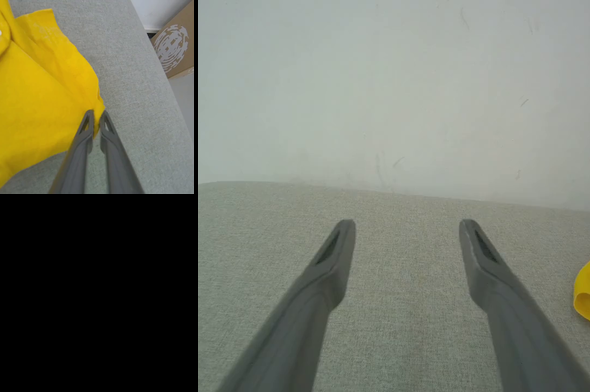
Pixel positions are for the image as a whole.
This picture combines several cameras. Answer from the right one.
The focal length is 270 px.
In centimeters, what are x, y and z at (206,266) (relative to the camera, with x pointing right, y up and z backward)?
(-16.5, -6.3, -24.9)

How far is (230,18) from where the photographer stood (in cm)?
39.2

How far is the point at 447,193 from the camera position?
51.7 cm

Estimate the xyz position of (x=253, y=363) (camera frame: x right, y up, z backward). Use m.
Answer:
(-0.028, -0.033, -0.056)

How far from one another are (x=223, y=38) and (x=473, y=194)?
48.3 centimetres

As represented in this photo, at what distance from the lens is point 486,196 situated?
1.677 ft

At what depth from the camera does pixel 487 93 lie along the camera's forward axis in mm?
408

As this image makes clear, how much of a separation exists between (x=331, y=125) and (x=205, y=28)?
22.5 cm

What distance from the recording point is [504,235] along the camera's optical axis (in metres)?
0.292

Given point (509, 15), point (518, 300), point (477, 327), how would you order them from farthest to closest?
point (509, 15) → point (477, 327) → point (518, 300)

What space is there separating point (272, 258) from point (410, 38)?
33.9 centimetres

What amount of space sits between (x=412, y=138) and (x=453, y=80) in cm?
11.7

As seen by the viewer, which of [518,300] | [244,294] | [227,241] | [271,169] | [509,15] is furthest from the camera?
[271,169]

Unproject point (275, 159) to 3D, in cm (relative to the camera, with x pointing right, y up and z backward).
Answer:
(-22.0, 6.7, -51.7)

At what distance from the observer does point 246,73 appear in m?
0.434

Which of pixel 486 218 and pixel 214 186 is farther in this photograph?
pixel 214 186

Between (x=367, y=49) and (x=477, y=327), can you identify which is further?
(x=367, y=49)

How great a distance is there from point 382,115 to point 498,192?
258 millimetres

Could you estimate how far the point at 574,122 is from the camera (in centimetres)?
41.4

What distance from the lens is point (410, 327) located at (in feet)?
0.636

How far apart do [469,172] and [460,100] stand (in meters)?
0.135

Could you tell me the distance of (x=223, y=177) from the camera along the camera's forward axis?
551 mm
